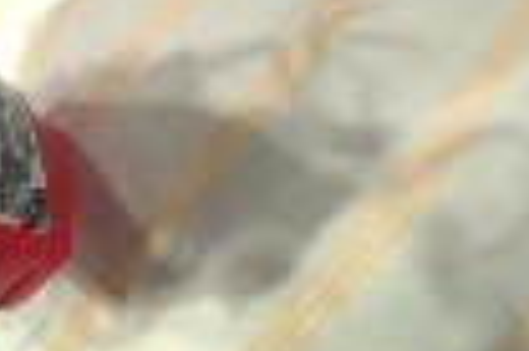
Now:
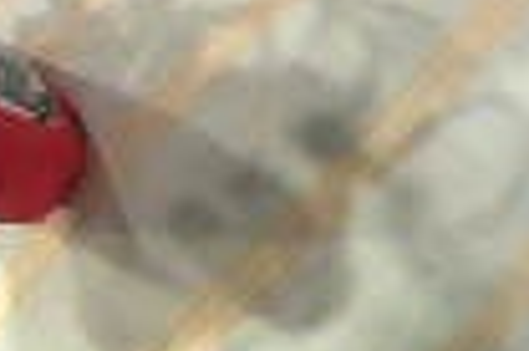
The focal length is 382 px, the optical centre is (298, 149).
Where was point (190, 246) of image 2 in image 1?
[228, 295]
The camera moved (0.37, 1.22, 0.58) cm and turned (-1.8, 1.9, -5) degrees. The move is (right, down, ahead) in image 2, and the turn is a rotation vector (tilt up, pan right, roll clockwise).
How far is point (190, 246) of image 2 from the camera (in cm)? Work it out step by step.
Match in image 1: (228, 295)
Lens distortion: too large to triangulate
Depth by eye ≈ 12.6 cm
